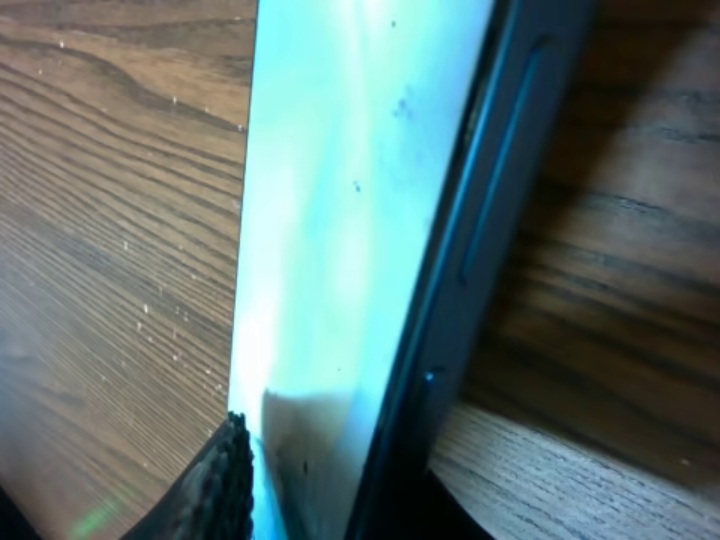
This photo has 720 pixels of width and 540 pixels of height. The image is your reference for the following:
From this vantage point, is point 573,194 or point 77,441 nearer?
point 573,194

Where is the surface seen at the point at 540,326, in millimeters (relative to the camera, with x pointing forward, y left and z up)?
(89, -32, -10)

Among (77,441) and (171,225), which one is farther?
(77,441)

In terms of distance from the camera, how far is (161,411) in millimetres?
179

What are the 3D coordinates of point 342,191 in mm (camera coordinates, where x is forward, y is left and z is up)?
(76, 3, 12)

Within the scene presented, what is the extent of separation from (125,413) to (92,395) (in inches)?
1.07

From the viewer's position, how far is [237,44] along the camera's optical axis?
0.106m

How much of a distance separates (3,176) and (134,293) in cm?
9.5

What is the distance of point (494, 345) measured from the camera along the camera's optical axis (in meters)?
0.095

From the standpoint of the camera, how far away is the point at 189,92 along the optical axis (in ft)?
0.389

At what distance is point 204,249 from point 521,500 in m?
0.099

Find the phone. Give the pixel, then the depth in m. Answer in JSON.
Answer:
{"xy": [341, 197], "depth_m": 0.077}

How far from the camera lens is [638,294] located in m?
0.079

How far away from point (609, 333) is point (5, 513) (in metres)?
0.465

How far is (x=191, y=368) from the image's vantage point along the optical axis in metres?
0.157

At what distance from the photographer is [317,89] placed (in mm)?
78

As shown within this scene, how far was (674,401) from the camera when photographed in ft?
0.265

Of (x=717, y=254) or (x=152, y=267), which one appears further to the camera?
(x=152, y=267)
